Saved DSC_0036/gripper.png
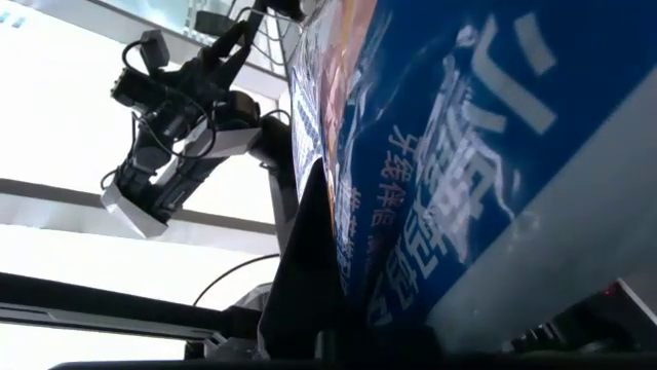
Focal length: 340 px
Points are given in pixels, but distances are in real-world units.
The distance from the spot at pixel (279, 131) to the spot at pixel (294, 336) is 25.2 inches.
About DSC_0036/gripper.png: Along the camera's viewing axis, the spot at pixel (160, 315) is 13.9 inches out.
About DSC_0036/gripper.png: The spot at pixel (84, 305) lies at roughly 12.1 inches from the camera.
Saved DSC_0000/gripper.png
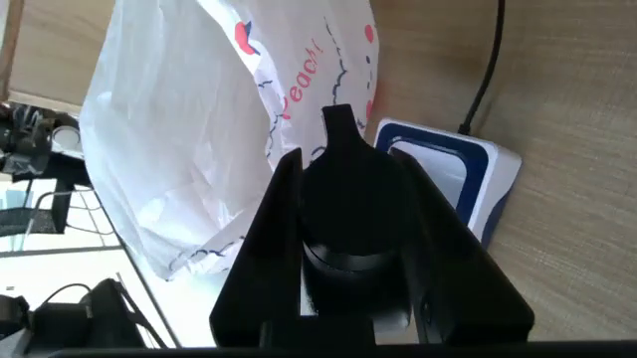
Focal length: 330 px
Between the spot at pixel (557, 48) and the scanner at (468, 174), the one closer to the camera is the scanner at (468, 174).
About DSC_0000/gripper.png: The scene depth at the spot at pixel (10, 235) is 92.5 inches.
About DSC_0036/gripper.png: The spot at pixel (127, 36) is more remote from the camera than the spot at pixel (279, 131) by 68.1 inches.
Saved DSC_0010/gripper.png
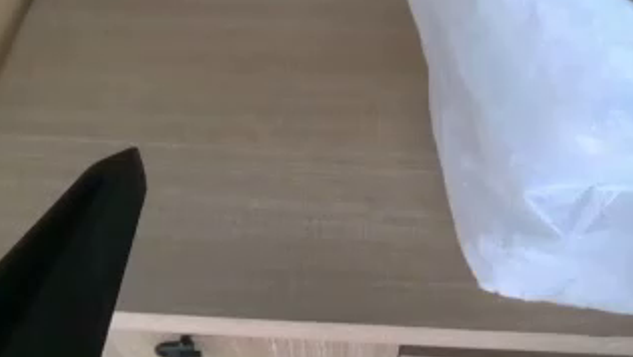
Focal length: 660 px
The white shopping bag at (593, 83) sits 11.3 inches from the camera.
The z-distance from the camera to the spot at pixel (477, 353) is 19.2 inches.
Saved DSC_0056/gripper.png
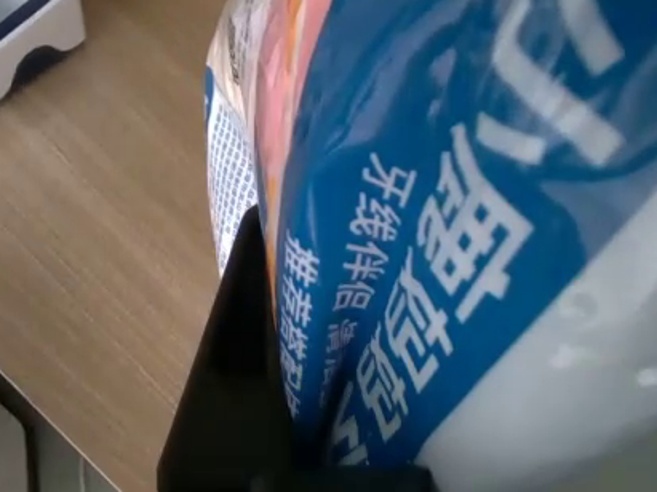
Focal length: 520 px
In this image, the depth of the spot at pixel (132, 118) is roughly 16.2 inches.
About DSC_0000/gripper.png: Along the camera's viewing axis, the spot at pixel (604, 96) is 8.5 inches out.
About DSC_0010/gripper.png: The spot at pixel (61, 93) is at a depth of 20.0 inches.
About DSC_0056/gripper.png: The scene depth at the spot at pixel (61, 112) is 15.4 inches.
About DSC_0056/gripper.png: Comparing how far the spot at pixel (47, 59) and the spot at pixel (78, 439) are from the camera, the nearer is the spot at pixel (78, 439).
